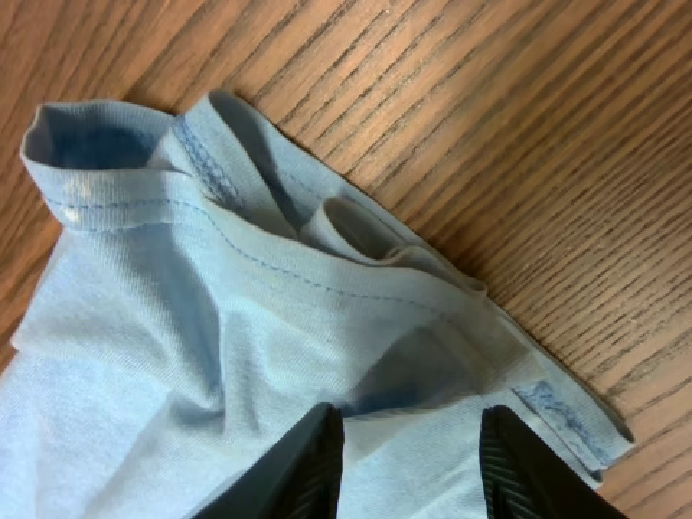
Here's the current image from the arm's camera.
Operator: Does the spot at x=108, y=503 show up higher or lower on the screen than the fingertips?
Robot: Lower
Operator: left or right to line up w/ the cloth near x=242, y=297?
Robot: Left
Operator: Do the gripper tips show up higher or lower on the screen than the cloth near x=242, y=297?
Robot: Lower
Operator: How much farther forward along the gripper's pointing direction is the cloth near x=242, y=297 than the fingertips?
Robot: 4 cm
